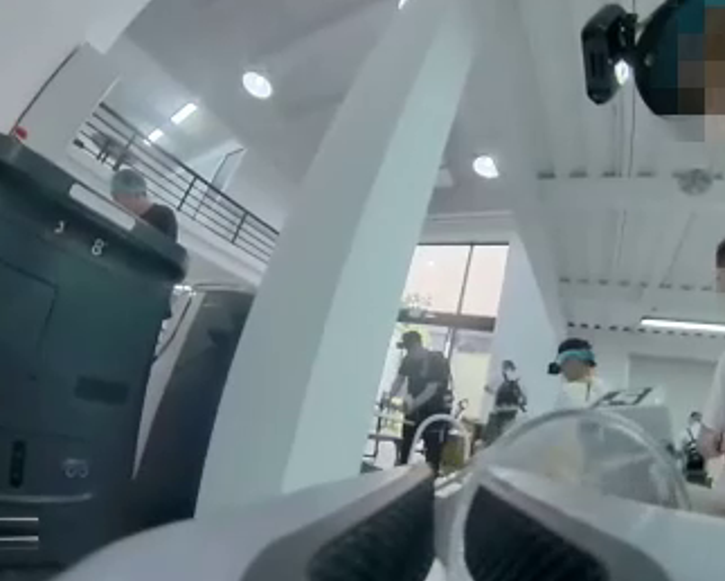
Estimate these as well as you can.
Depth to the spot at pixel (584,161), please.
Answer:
74.6 in.
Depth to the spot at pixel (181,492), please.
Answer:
33.7 in.
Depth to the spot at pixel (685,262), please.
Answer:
90.3 in.
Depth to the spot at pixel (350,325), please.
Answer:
24.7 in.
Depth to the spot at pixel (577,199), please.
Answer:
80.4 in.
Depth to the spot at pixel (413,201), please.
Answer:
30.2 in.
